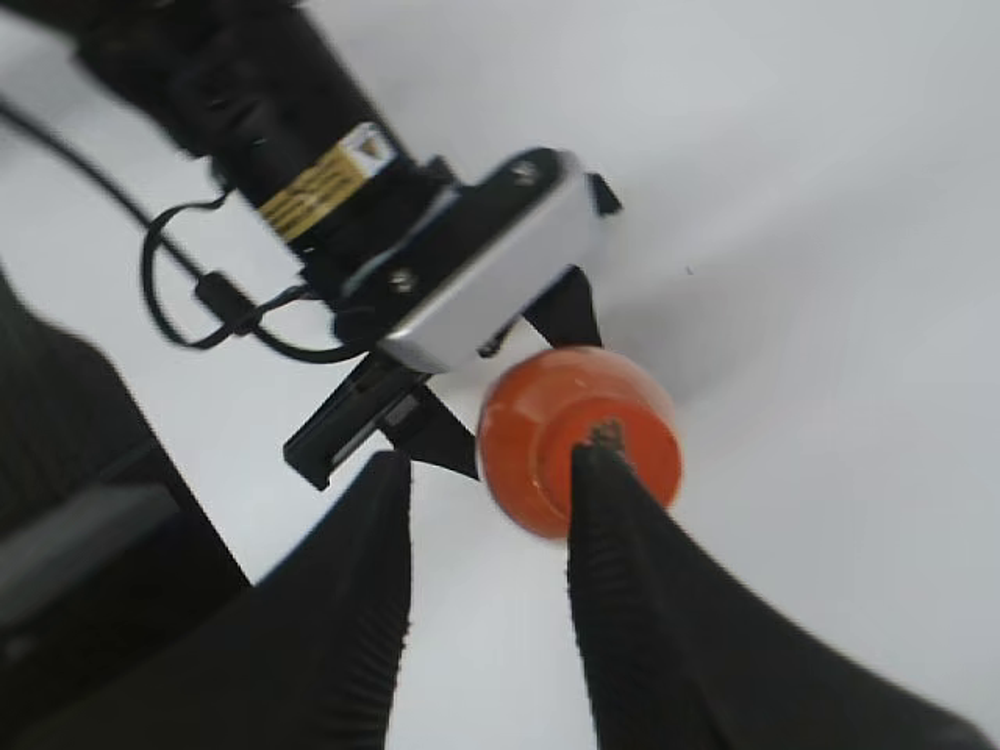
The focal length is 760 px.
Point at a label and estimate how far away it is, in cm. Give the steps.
Position in the image: (363, 152)
Opposite edges: (273, 229), (383, 136)
Span in pixels = sqrt((383 - 273)**2 + (229 - 136)**2) = 144 px
True span ~ 5.0 cm
Depth = focal length * true span / span in pixels = 760 * 5.0 / 144 = 26.4 cm
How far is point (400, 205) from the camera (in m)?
0.26
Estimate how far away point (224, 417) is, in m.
0.41
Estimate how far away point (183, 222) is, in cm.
42.0
